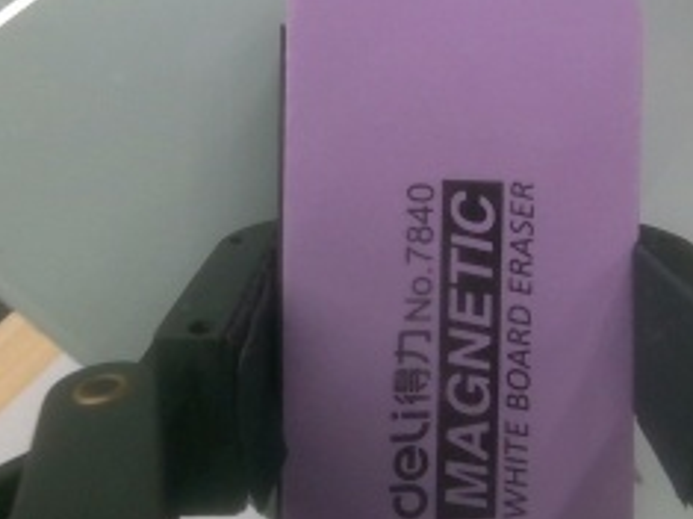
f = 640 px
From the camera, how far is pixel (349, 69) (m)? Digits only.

0.083

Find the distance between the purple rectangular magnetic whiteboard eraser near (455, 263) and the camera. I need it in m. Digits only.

0.085

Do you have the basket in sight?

No

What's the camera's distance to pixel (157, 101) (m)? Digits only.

0.100

